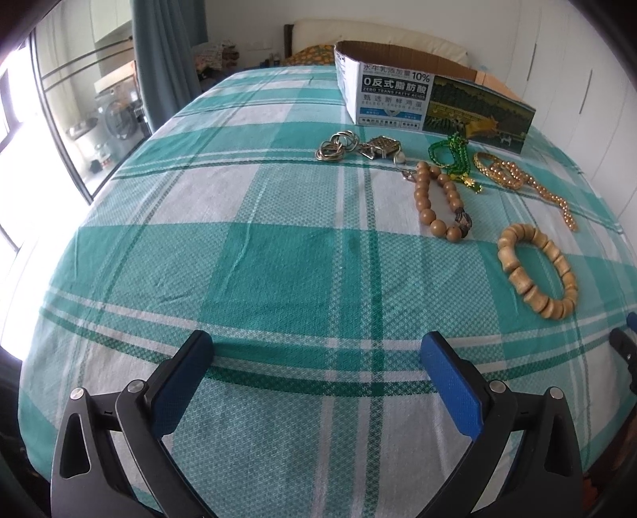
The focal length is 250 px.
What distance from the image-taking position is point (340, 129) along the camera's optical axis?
245 millimetres

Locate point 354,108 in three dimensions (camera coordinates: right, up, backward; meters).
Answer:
(0.044, 0.178, -0.238)

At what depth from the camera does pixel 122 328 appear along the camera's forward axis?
0.364 ft

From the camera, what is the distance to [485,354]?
0.10m

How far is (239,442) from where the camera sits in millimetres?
83

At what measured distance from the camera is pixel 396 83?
207 mm

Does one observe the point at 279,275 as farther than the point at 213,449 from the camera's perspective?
Yes

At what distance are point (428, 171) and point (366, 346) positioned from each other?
0.519 ft

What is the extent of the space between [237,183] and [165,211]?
0.213 ft

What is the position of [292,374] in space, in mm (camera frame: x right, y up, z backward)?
(-11, -50, -103)

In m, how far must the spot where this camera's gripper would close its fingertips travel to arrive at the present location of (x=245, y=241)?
0.07

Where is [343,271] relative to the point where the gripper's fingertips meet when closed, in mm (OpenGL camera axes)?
(16, 31, -6)

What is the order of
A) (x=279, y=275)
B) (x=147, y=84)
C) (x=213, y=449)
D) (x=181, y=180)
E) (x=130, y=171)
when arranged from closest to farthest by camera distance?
(x=213, y=449)
(x=279, y=275)
(x=181, y=180)
(x=130, y=171)
(x=147, y=84)

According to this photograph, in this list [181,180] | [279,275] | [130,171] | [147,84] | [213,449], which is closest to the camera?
[213,449]

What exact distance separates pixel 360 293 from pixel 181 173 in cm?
19.8

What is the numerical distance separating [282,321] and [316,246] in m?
0.05

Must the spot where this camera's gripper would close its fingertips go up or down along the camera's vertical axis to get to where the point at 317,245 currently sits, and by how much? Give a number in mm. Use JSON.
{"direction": "up", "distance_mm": 46}

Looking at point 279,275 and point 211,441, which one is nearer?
point 211,441

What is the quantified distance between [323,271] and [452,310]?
0.08 m

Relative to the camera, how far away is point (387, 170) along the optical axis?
19.7 cm

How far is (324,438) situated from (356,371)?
0.03 metres

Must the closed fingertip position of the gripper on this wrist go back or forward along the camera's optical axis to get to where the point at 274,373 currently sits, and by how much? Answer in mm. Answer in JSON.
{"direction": "back", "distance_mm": 27}

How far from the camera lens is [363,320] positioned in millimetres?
119

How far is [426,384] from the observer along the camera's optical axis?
9.8cm

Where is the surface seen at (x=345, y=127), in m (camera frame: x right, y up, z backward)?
(0.034, 0.156, -0.249)

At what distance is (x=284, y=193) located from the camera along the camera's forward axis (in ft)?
0.58
